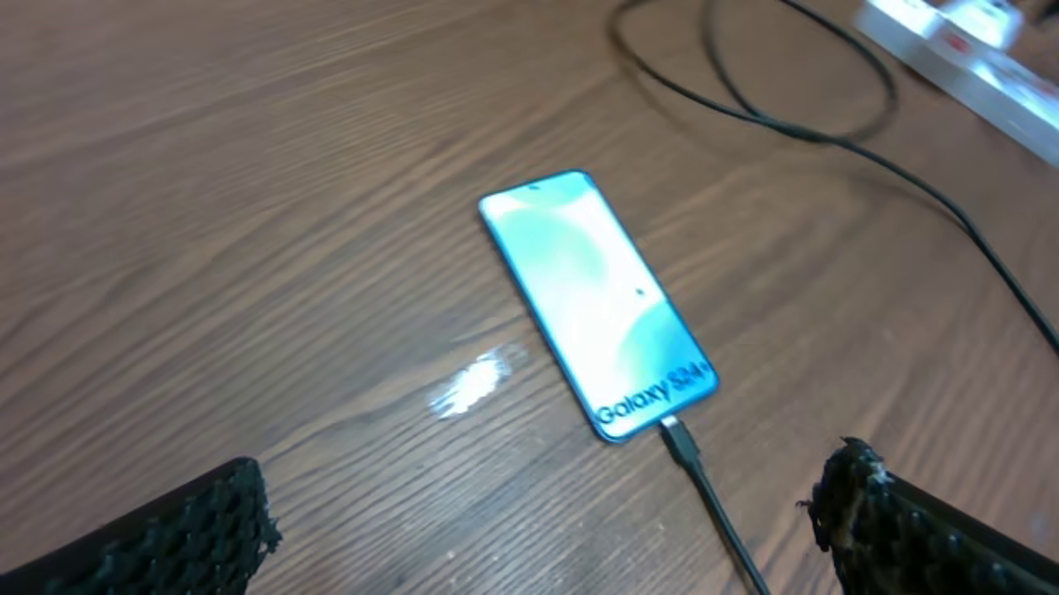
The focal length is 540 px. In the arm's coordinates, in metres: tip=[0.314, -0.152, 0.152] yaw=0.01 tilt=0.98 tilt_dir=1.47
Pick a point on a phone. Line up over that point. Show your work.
Phone: at (598, 298)
Going straight down, the gripper lands at: (469, 553)
Gap right in the image ≈ 0.061 m
Gap up in the image ≈ 0.128 m
Image right, in the arm's axes = (cos(yaw), sin(yaw)) = (cos(0.01), sin(0.01)) = (1.000, 0.010)
Image up, in the arm's axes = (-sin(yaw), cos(yaw)) = (-0.010, 1.000)
Move = gap right × image right + gap up × image up = 0.061 × (1.000, 0.010) + 0.128 × (-0.010, 1.000) = (0.060, 0.129) m
Goal = tip + move = (0.314, -0.152) + (0.060, 0.129) = (0.374, -0.023) m
Length of the move = √(0.060² + 0.129²) = 0.142 m
Lined up before moving (within 0.02 m)? 0.142 ≥ 0.02, so no
